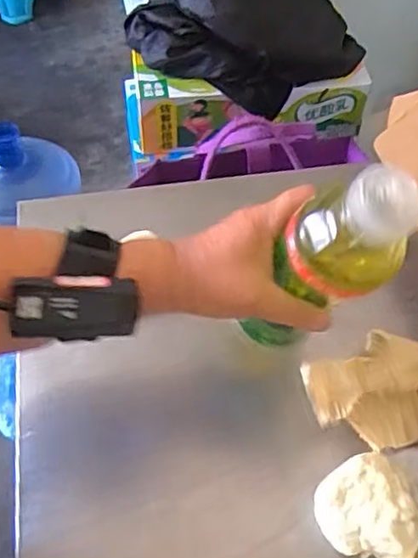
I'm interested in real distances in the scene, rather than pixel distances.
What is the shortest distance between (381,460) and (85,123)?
1.573 m

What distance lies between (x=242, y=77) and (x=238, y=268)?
21.65 inches

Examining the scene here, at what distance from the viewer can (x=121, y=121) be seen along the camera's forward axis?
6.069 feet

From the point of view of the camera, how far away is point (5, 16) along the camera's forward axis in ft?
6.724

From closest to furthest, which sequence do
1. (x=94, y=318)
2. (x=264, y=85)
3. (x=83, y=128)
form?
(x=94, y=318)
(x=264, y=85)
(x=83, y=128)

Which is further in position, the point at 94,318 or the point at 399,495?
the point at 399,495

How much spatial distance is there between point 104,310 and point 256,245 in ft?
0.347

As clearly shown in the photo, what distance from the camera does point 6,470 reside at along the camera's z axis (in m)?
1.278

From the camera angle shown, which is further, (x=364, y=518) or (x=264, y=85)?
(x=264, y=85)

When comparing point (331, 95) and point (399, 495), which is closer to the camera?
point (399, 495)

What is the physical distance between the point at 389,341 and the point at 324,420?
8.3 centimetres

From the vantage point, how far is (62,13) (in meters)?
2.056

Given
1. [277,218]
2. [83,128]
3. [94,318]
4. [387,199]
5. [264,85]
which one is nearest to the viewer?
[387,199]

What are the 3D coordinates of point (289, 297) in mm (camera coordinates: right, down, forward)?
(52, 11, 416)

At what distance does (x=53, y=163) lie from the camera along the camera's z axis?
47.12 inches

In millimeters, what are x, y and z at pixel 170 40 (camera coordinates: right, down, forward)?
(-57, -346, 886)

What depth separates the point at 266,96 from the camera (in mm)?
905

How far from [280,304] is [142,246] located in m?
0.097

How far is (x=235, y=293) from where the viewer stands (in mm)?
411

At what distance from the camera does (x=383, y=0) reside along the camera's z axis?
1.110 metres

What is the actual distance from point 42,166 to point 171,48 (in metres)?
0.423

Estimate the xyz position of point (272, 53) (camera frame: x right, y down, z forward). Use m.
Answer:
(0.087, -0.312, 0.843)

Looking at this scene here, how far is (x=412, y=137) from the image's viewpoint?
609mm
